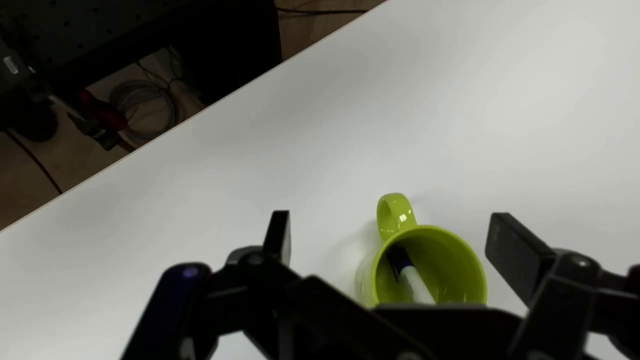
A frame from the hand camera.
In the actual world, the spot at pixel (72,40) is how far from the spot at pixel (158,97) (cm)? A rough figure will do. Answer in JSON. Answer: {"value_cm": 90}
Answer this for the image: the spot at pixel (345,255) closer to the camera than the spot at pixel (416,21)? Answer in JSON. Answer: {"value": true}
How much distance separates the camera from the spot at pixel (72,40) (cm)? A rough figure will do. Answer in JSON. Answer: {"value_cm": 35}
Tell me the distance between the spot at pixel (313,160) and the spot at pixel (332,239). [cm] A rough figure will do. Answer in JSON. Answer: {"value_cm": 9}
